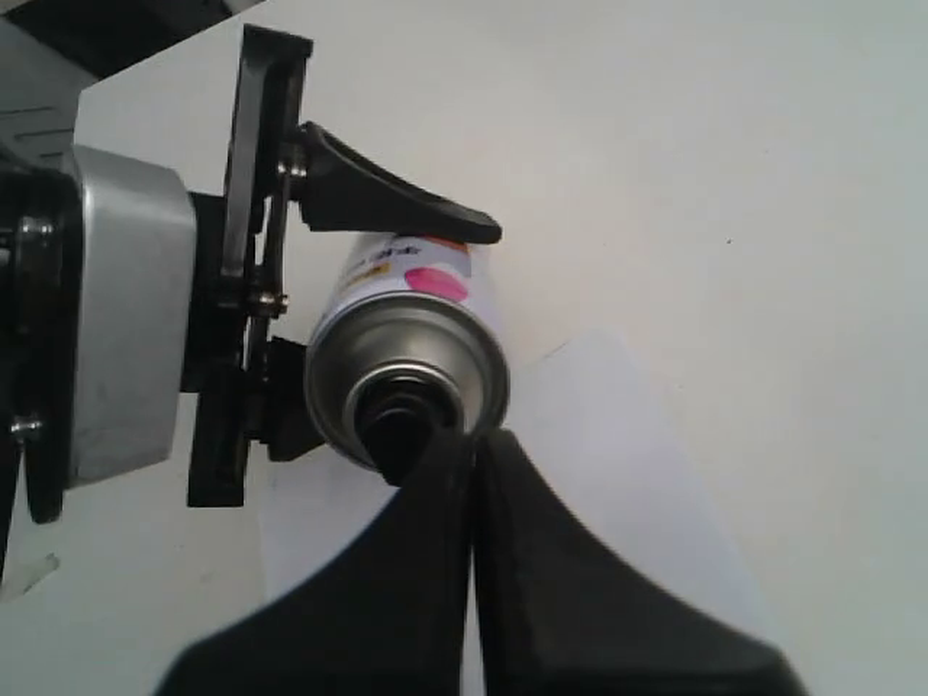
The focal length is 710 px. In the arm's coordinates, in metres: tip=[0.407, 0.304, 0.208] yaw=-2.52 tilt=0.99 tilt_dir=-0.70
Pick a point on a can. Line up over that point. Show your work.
Can: at (403, 354)
Spot straight below the gripper: (645, 685)
Error right in the image ≈ -0.030 m
Error up in the image ≈ 0.057 m
Image right, in the arm's axes = (cos(yaw), sin(yaw)) = (cos(-2.52), sin(-2.52)) = (-0.813, -0.582)
Image up, in the arm's axes = (-sin(yaw), cos(yaw)) = (0.582, -0.813)
Move = error right * image right + error up * image up = -0.030 * (-0.813, -0.582) + 0.057 * (0.582, -0.813) = (0.058, -0.029) m
Goal = tip + move = (0.407, 0.304) + (0.058, -0.029) = (0.465, 0.275) m
Length of the move = sqrt(0.058^2 + (-0.029)^2) = 0.065 m
Lined up already (within 0.02 m)? 0.065 >= 0.02, so no
